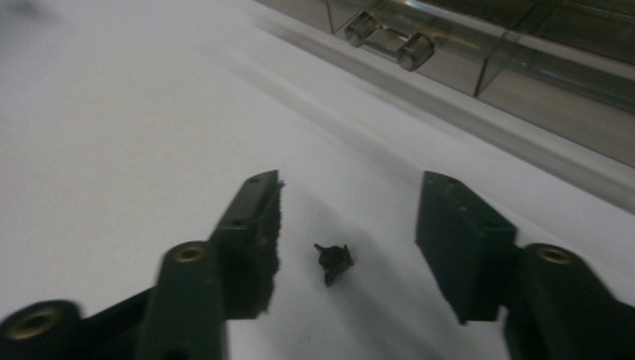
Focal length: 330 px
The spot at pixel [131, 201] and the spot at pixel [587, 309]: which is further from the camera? The spot at pixel [131, 201].
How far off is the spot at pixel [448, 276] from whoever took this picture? 3.2 in.
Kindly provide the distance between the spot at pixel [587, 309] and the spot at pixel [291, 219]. 4.1 in.
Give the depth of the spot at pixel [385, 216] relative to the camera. 5.4 in.
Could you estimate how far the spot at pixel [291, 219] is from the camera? 5.6 in.
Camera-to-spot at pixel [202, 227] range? 5.8 in.
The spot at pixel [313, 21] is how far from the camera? 6.1 in.
